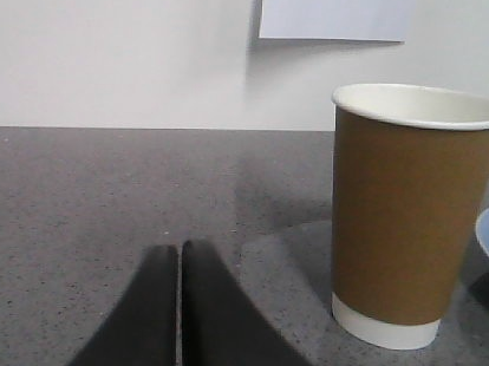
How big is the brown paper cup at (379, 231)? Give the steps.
Physical size ~ 14.9 cm
Edge pixels: (347, 328), (428, 88)
Size in pixels = sqrt((428 - 347)**2 + (328 - 88)**2) = 253 px
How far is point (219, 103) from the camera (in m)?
0.71
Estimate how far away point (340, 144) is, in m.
0.32
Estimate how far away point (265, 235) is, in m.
0.43
